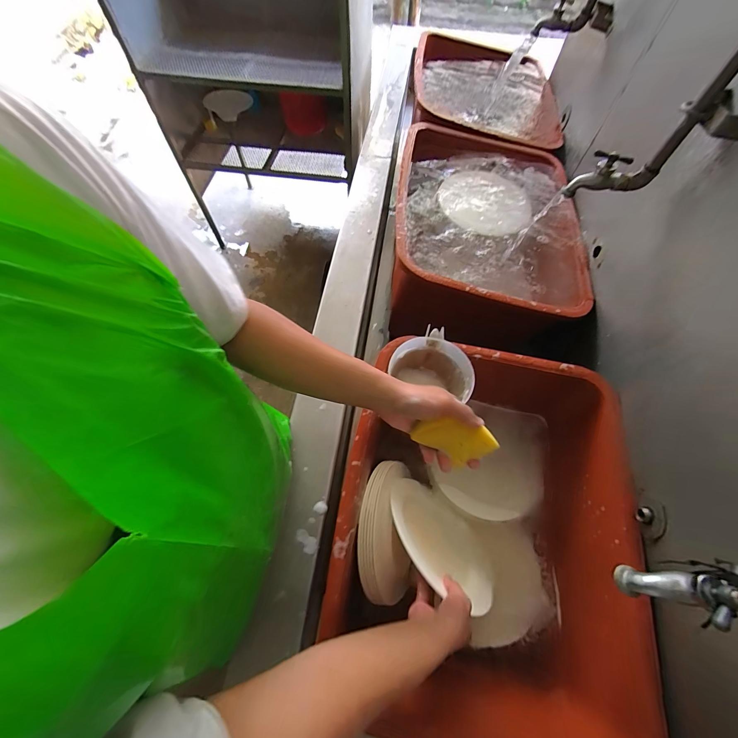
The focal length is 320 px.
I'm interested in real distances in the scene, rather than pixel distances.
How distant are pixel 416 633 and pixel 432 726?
116 millimetres

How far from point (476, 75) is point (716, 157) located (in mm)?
842

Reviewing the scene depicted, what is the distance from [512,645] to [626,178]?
32.07 inches

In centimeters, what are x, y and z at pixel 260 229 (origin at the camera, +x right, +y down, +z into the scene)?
(-63.1, -81.1, 188.0)

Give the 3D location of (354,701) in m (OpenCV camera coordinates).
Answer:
(-0.013, 0.304, 0.296)

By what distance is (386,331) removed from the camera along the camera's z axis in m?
0.93

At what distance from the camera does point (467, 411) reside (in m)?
0.40

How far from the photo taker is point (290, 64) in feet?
3.92

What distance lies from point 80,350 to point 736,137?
0.73 meters

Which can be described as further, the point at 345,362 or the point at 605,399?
the point at 605,399

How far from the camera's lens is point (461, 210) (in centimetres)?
78.1

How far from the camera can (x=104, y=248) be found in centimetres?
17.4

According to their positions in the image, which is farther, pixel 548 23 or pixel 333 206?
pixel 333 206

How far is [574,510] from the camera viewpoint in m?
0.58

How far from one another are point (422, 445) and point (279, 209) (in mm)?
1955

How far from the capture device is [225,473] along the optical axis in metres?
0.26

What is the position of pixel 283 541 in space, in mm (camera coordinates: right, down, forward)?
(-142, 288, 542)

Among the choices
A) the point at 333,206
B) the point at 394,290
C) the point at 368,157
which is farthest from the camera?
the point at 333,206

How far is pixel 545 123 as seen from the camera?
2.949ft

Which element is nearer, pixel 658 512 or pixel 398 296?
pixel 658 512

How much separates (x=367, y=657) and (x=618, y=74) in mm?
1353

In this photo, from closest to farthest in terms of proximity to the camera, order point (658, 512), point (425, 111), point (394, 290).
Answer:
1. point (658, 512)
2. point (394, 290)
3. point (425, 111)

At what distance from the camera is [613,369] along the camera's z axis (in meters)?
0.59
